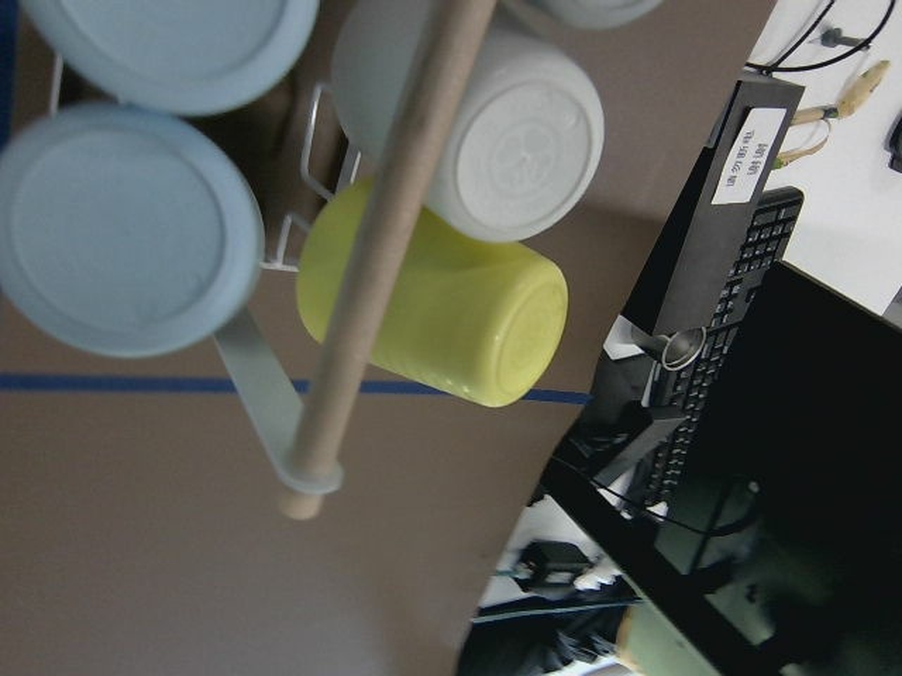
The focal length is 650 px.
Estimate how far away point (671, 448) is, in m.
0.82
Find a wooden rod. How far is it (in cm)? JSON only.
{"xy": [453, 35], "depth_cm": 14.2}
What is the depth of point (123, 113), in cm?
14.0
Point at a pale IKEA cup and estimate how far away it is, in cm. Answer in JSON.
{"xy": [517, 162], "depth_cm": 18.7}
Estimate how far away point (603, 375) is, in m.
0.64
